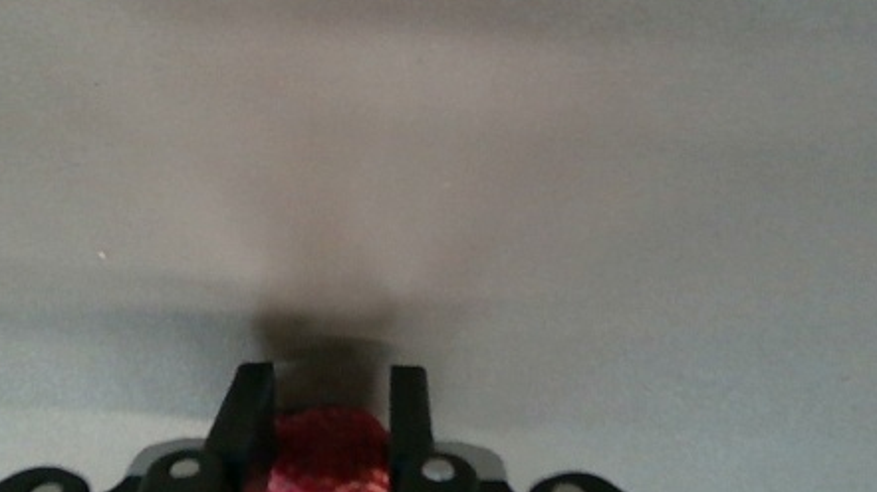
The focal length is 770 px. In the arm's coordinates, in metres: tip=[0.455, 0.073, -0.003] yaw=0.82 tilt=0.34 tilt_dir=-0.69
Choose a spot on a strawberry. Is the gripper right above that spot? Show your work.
Strawberry: at (330, 477)
Going straight down, the gripper lands at: (335, 411)
Gap right in the picture ~ -0.001 m
Gap up in the picture ~ 0.001 m
Picture right, in the arm's axes = (cos(yaw), sin(yaw)) = (cos(0.82), sin(0.82)) = (0.682, 0.731)
Picture up, in the arm's axes = (-sin(yaw), cos(yaw)) = (-0.731, 0.682)
Move = gap right * picture right + gap up * picture up = -0.001 * (0.682, 0.731) + 0.001 * (-0.731, 0.682) = (-0.001, 0.000) m
New position = tip + move = (0.455, 0.073) + (-0.001, 0.000) = (0.454, 0.073) m
Distance to move = sqrt((-0.001)**2 + 0.000**2) = 0.001 m
Lined up (within 0.02 m)? 0.001 < 0.02, so yes
